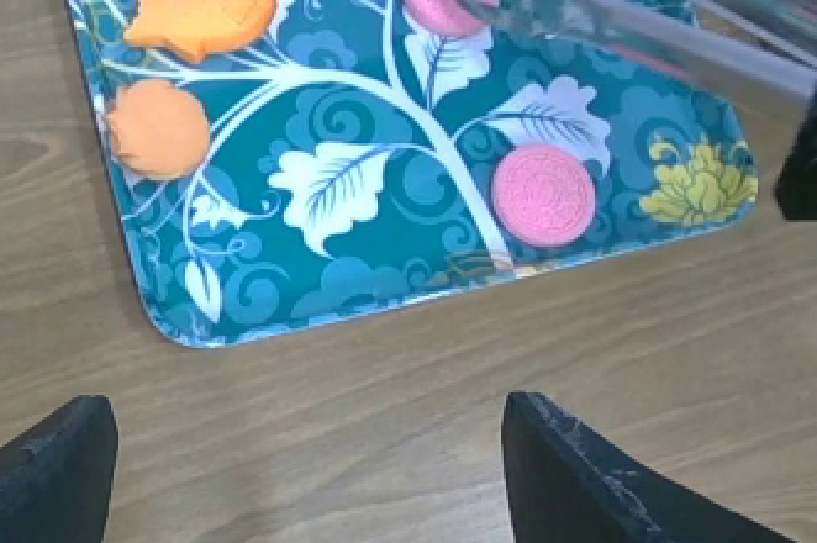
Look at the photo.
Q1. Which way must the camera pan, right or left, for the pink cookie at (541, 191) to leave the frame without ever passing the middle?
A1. Left

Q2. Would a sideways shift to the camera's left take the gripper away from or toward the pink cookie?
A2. Away from

